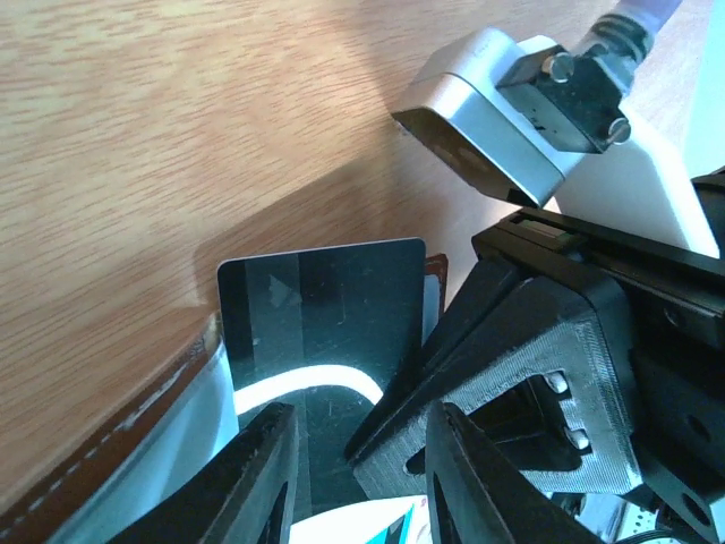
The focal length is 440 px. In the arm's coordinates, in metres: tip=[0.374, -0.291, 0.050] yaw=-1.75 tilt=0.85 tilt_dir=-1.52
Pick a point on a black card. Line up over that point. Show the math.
Black card: at (331, 314)
Spot straight below the gripper: (269, 373)
Offset right in the image ~ 0.017 m
Offset up in the image ~ 0.014 m
Image right, in the arm's axes = (cos(yaw), sin(yaw)) = (cos(-1.75), sin(-1.75)) = (-0.178, -0.984)
Image up, in the arm's axes = (-sin(yaw), cos(yaw)) = (0.984, -0.178)
Move = offset right * image right + offset up * image up = 0.017 * (-0.178, -0.984) + 0.014 * (0.984, -0.178) = (0.011, -0.019) m
New position = tip + move = (0.374, -0.291) + (0.011, -0.019) = (0.385, -0.310) m
Length of the move = sqrt(0.011**2 + (-0.019)**2) = 0.022 m
Lined up before moving (within 0.02 m)? 0.022 >= 0.02, so no
